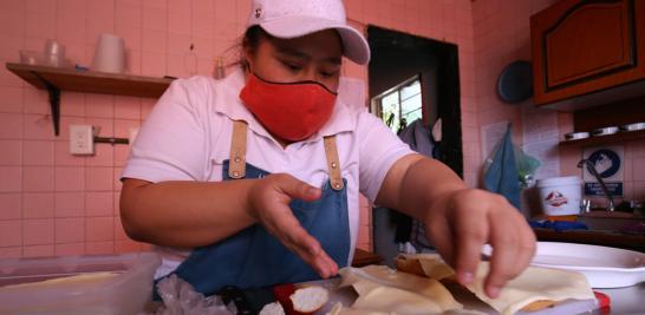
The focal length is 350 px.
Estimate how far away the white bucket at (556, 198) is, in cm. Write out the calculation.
Opposite edges: (539, 196), (582, 196)
Real size ≈ 21.2 cm
Apparent size = 582 - 539 = 43 px
Depth = focal length * real size / apparent size = 350 * 21.2 / 43 = 172.6 cm
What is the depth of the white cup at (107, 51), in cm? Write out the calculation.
Opposite edges: (109, 33), (109, 73)
Real size ≈ 16.9 cm
Apparent size = 73 - 33 = 40 px
Depth = focal length * real size / apparent size = 350 * 16.9 / 40 = 147.9 cm
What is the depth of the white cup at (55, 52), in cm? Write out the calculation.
Opposite edges: (54, 39), (54, 66)
Real size ≈ 10.8 cm
Apparent size = 66 - 39 = 27 px
Depth = focal length * real size / apparent size = 350 * 10.8 / 27 = 140.0 cm
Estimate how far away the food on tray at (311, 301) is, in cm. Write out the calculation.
Opposite edges: (289, 298), (328, 298)
Real size ≈ 5.0 cm
Apparent size = 328 - 289 = 39 px
Depth = focal length * real size / apparent size = 350 * 5.0 / 39 = 44.9 cm
